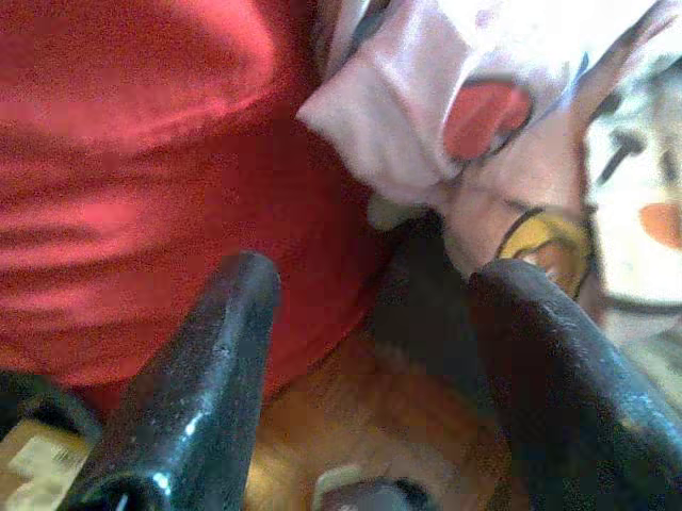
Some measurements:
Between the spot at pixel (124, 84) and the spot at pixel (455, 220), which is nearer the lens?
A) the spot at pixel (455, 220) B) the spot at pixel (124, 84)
B)
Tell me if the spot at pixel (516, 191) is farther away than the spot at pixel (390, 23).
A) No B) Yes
B)
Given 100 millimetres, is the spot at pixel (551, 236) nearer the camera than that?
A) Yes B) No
B)
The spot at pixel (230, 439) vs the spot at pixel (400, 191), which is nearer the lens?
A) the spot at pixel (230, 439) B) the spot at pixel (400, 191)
A)
